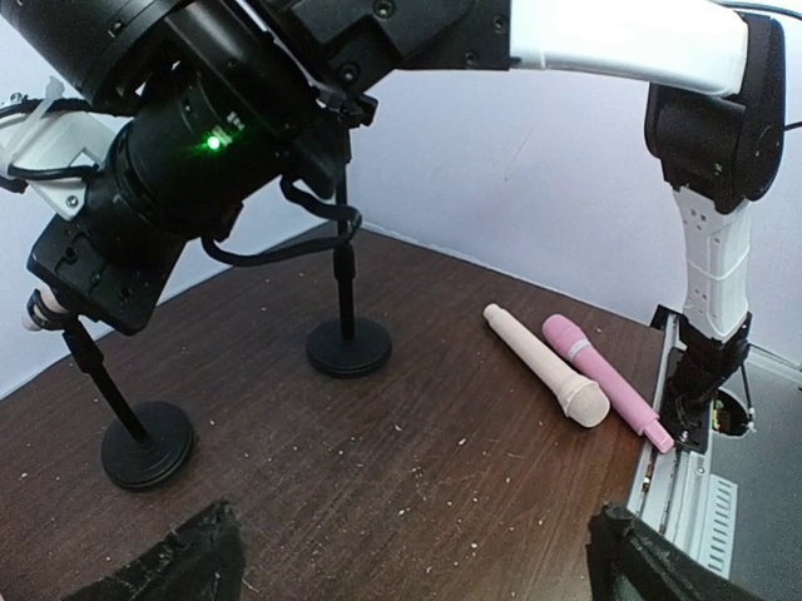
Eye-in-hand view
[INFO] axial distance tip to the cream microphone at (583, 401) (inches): 11.3
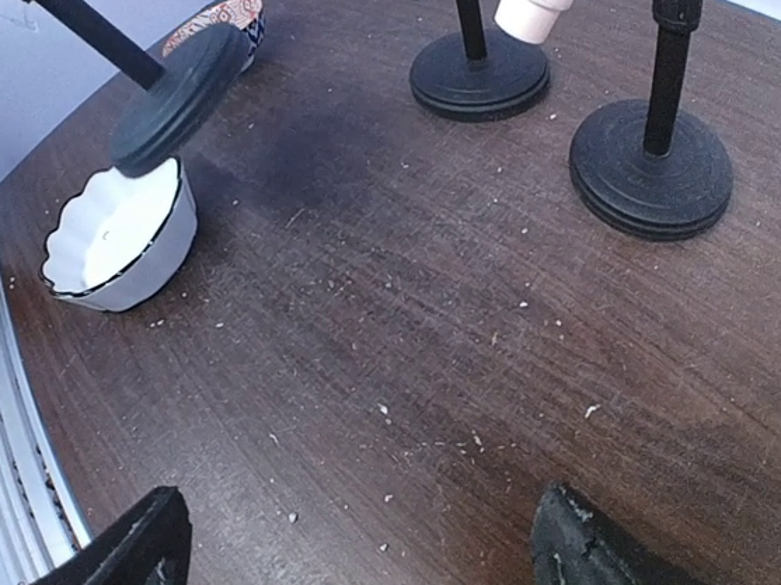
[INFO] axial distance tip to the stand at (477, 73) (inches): 11.4
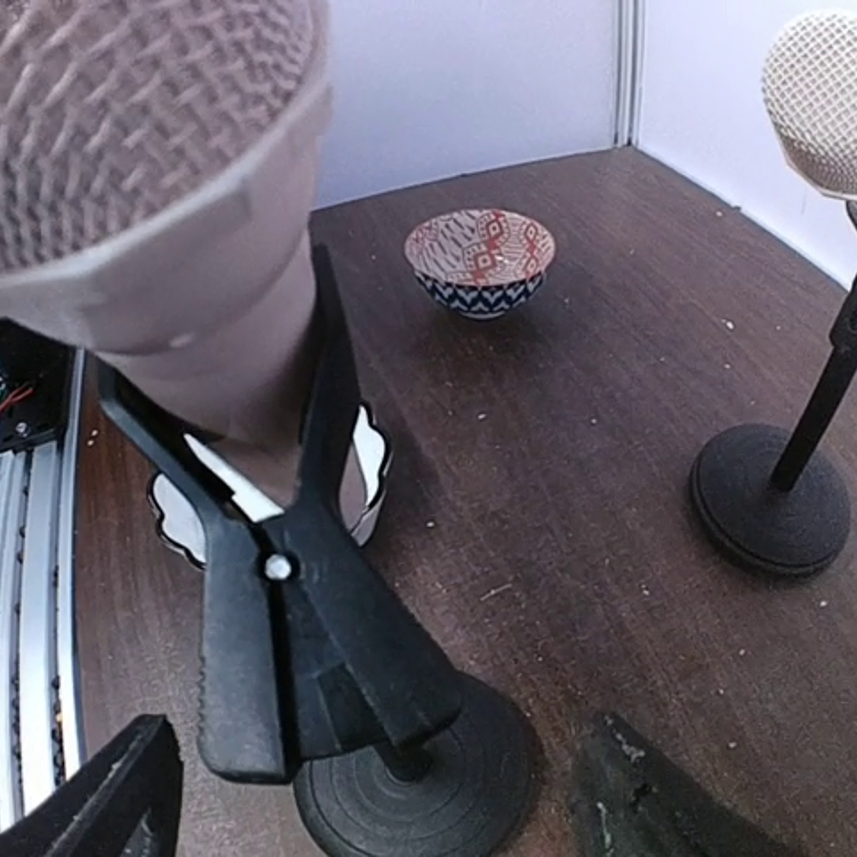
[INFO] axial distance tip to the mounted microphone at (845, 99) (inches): 2.2
